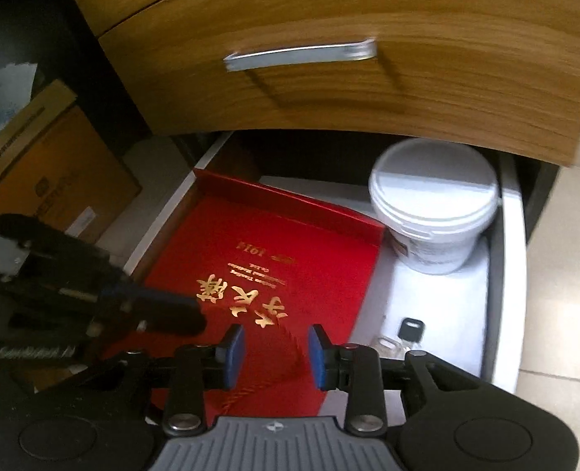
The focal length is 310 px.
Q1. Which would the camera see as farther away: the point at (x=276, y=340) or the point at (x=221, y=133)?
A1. point at (x=221, y=133)

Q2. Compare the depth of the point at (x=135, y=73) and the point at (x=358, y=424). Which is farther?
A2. point at (x=135, y=73)

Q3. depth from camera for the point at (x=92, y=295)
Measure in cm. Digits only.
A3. 11.7

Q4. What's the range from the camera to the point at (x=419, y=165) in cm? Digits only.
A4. 26.7

